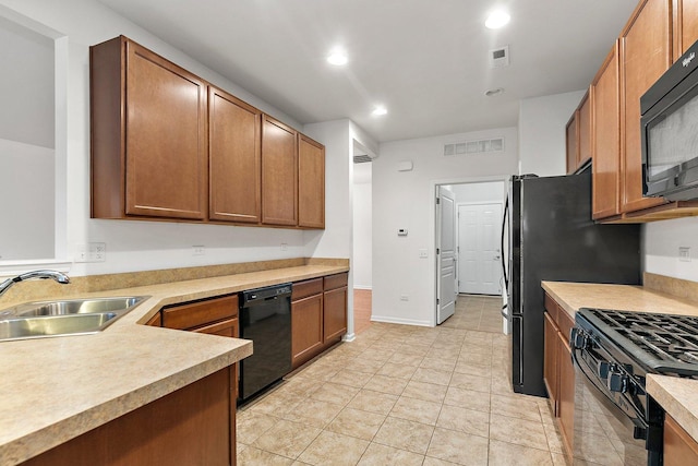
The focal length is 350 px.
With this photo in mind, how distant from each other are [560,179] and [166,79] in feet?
9.36

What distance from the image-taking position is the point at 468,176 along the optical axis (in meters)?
4.73

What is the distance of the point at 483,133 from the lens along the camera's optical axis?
467 centimetres

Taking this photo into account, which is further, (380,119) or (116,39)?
(380,119)

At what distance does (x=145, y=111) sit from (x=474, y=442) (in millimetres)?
2841

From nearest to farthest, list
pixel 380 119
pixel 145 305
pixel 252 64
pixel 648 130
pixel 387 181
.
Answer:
pixel 648 130 → pixel 145 305 → pixel 252 64 → pixel 380 119 → pixel 387 181

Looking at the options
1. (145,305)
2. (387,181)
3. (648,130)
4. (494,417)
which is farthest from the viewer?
(387,181)

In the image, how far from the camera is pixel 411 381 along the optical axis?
296 centimetres

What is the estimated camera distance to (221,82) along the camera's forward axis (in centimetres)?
315

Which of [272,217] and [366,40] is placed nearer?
[366,40]

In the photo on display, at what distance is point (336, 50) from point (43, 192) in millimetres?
3219

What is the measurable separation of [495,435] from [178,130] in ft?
9.37

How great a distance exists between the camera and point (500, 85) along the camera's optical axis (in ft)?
10.8

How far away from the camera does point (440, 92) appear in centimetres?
346

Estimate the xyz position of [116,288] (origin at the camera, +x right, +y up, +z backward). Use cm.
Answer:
(-150, -36, -224)

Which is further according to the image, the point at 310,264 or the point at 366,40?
the point at 310,264

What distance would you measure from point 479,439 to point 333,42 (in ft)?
9.42

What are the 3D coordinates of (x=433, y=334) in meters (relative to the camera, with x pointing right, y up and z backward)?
(1.08, -1.30, -4.44)

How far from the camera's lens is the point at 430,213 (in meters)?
4.91

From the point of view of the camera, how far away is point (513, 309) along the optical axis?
276 cm

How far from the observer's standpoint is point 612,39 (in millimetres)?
2525

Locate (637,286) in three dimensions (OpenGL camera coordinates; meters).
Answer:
(1.96, -0.36, -2.35)

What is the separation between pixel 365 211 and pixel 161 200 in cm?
626
